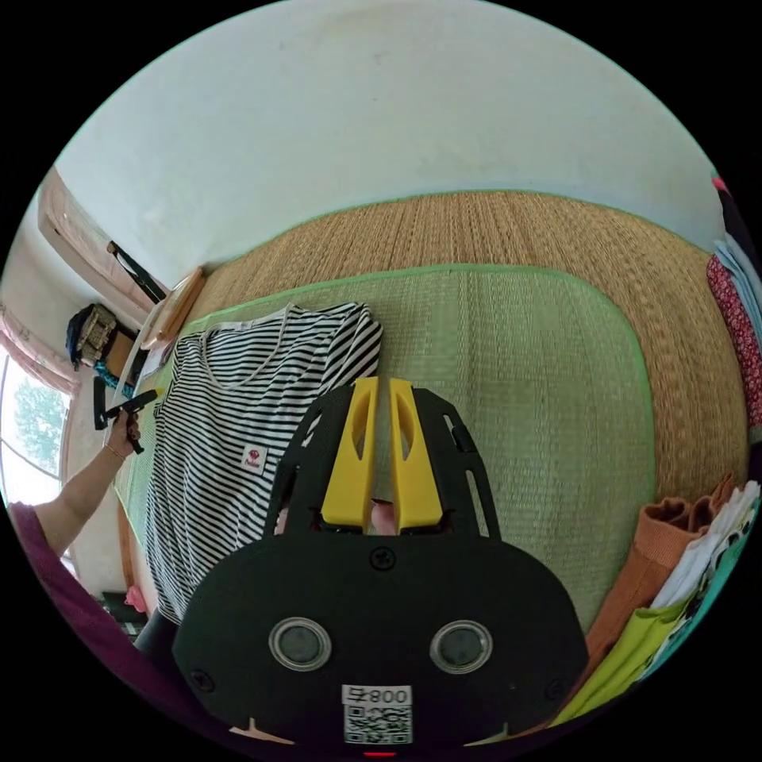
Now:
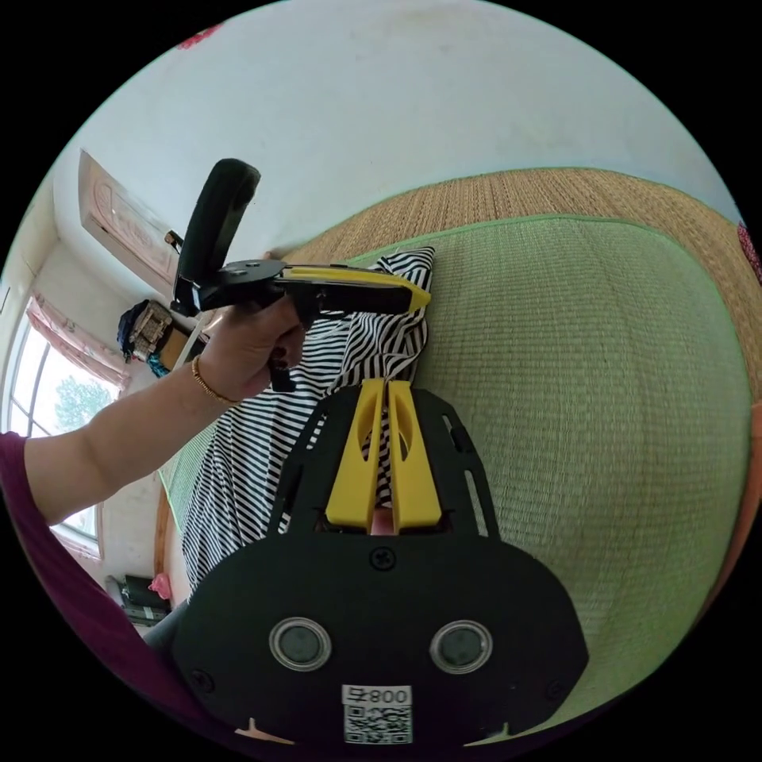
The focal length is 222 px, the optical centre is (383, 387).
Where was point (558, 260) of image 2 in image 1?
[424, 334]
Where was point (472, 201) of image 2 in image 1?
[375, 238]
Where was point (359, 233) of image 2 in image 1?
[273, 264]
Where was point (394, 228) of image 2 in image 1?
[300, 267]
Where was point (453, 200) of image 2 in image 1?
[359, 235]
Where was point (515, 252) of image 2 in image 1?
[387, 319]
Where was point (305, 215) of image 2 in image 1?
[232, 233]
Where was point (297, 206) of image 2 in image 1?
[224, 224]
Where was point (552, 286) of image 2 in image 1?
[405, 368]
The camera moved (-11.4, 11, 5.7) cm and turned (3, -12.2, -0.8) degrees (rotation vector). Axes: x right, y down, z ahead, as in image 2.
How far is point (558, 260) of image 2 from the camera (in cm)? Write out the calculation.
Same point in image 1: (424, 334)
Lens distortion: too large to triangulate
Depth by eye ≈ 20.6 cm
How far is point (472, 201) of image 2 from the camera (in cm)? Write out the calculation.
Same point in image 1: (375, 238)
Lens distortion: too large to triangulate
Depth by eye ≈ 35.3 cm
